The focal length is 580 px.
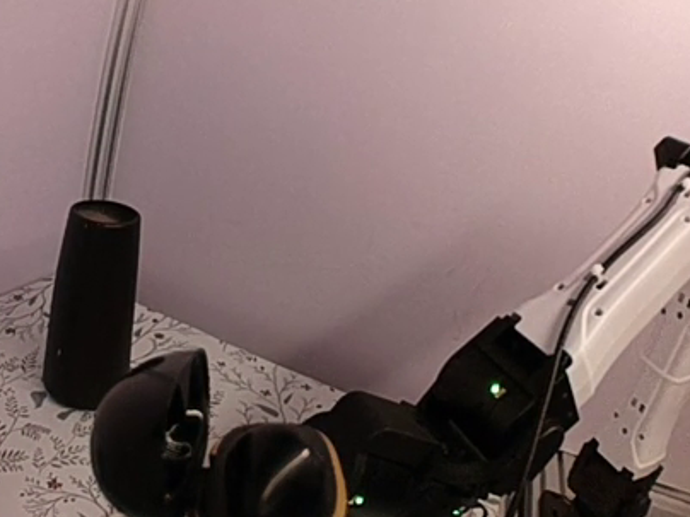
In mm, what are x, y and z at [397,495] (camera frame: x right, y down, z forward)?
(30, 127, 296)

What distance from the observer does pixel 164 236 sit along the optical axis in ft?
2.77

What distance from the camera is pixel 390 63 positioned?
69.7cm

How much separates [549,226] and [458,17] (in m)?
0.28

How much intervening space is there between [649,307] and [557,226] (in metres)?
0.35

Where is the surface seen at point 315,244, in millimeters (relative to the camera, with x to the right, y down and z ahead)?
(-40, -18, 782)

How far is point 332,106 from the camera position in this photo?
73.1cm

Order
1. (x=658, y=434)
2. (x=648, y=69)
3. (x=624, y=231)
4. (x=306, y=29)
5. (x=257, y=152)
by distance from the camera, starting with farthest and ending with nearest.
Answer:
(x=257, y=152) → (x=306, y=29) → (x=648, y=69) → (x=658, y=434) → (x=624, y=231)

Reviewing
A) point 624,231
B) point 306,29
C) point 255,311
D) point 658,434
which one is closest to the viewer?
point 624,231

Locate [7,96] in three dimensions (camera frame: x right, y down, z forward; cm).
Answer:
(-40.8, -20.2, 61.1)

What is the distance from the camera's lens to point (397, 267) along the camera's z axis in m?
0.76

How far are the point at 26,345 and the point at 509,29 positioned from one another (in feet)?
2.30

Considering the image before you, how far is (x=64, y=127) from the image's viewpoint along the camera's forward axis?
734 mm

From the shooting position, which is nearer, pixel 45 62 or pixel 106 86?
pixel 45 62

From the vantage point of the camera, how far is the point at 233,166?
30.96 inches

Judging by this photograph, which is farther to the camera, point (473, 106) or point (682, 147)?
point (473, 106)

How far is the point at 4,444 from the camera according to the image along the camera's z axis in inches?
18.52

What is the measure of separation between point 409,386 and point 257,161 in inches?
14.67

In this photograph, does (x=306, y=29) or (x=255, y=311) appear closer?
(x=306, y=29)

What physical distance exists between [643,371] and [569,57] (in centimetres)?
37.4

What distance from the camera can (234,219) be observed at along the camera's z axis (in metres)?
0.81

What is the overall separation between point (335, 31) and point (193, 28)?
0.680ft

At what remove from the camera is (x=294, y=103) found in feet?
2.43
